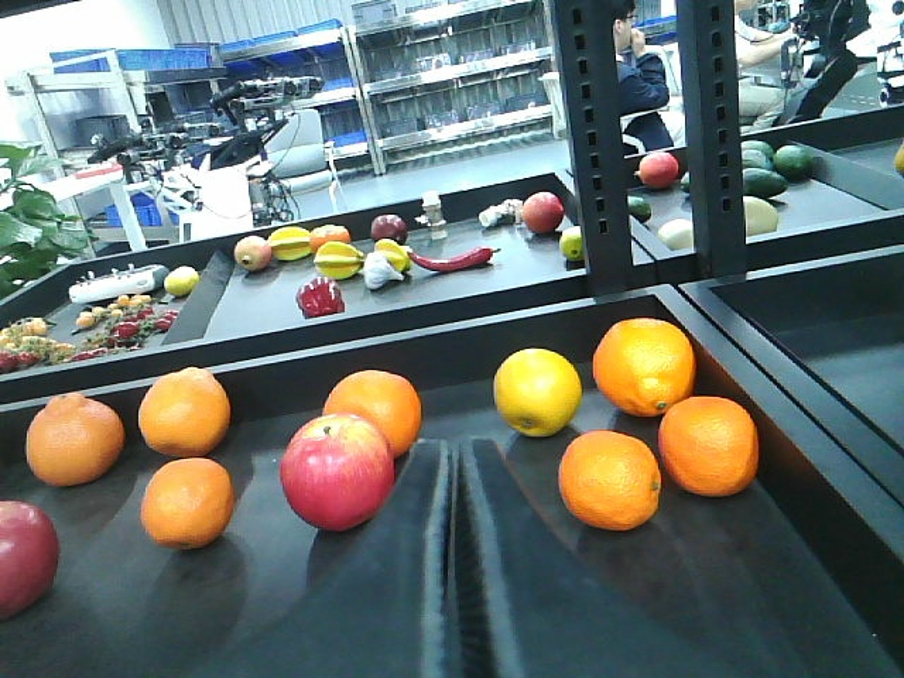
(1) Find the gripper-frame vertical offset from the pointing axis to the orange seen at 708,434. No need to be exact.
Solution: 20 centimetres down
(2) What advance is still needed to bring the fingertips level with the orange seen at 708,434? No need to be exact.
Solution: 35 centimetres
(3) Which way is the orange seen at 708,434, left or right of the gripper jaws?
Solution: right
